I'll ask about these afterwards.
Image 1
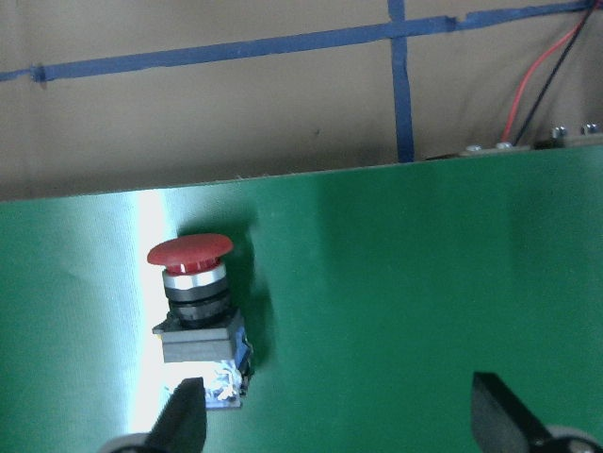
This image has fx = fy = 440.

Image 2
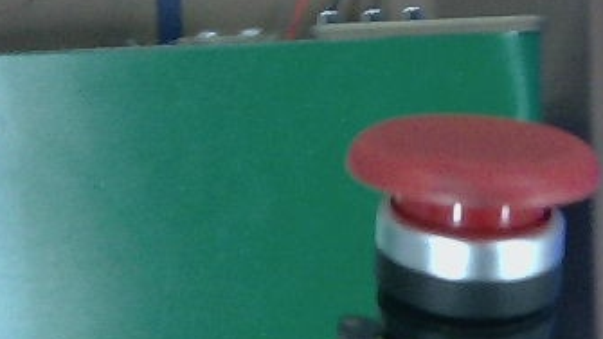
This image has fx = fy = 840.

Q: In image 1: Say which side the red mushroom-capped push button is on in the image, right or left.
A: Left
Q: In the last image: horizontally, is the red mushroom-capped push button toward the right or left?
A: Right
